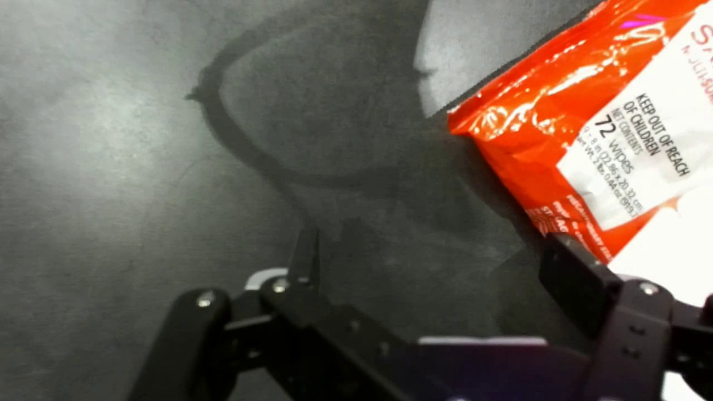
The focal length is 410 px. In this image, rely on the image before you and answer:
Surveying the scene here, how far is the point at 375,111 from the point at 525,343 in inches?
5.15

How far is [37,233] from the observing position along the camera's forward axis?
0.193m

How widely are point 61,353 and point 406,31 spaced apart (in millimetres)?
229

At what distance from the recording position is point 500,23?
0.197m

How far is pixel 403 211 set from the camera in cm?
20.3

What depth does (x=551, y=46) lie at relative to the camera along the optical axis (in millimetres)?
170

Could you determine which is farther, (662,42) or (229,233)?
(229,233)

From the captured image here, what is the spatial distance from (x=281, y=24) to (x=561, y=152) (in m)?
0.136

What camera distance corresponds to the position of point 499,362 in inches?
3.49

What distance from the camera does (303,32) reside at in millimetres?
191

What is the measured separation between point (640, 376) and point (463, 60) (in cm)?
15.8

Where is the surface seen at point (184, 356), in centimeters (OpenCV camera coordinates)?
(-3.6, 3.3, 8.6)

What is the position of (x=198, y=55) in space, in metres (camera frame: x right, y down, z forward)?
(-0.073, -0.068, 0.189)

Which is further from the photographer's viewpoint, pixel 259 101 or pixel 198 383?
pixel 259 101

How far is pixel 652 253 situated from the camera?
0.542 feet

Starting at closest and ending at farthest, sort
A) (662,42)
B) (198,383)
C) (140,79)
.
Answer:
(198,383)
(662,42)
(140,79)

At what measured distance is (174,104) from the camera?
0.190 meters

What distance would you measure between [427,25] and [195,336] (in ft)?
0.555

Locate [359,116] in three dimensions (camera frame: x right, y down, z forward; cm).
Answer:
(0.1, -4.1, 19.7)

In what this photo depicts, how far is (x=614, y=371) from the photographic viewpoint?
0.076m

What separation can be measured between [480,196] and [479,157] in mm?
19

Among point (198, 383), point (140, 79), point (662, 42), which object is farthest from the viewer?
point (140, 79)
